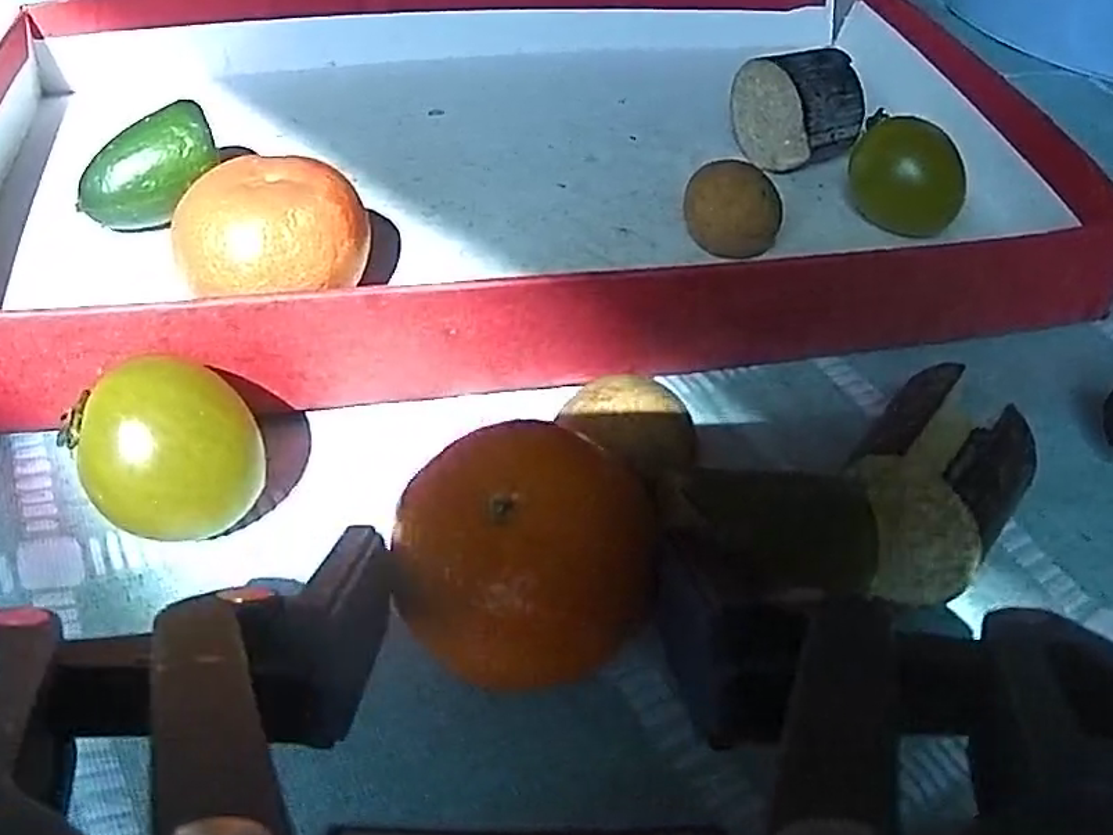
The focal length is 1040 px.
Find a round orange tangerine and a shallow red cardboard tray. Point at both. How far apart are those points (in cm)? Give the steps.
Round orange tangerine: pixel (521, 551), depth ≈ 13.1 cm
Shallow red cardboard tray: pixel (500, 351), depth ≈ 21.4 cm
Gap across the image ≈ 2.2 cm
Depth gap = 21.4 − 13.1 = 8.3 cm
Distance = √(gap across the image² + depth gap²) = √(2.2² + 8.3²) = 8.6 cm
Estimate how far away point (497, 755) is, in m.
0.153
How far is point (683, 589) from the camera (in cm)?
11.8
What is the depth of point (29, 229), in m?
0.265
